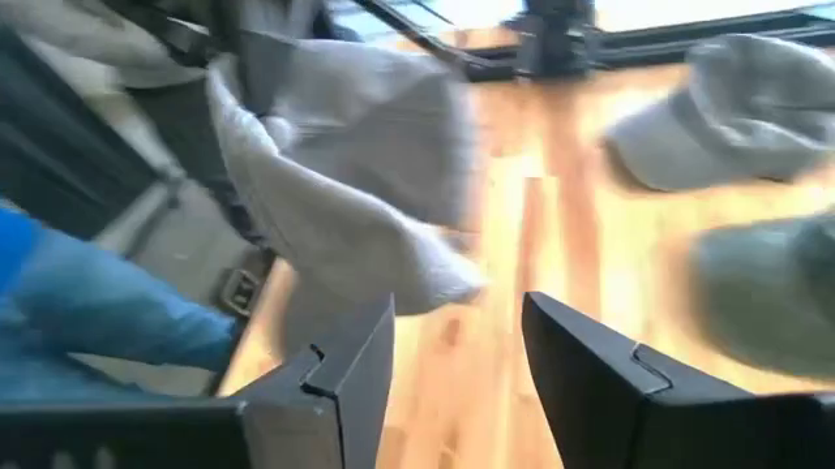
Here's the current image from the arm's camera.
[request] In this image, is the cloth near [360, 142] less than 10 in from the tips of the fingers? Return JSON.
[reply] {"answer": true}
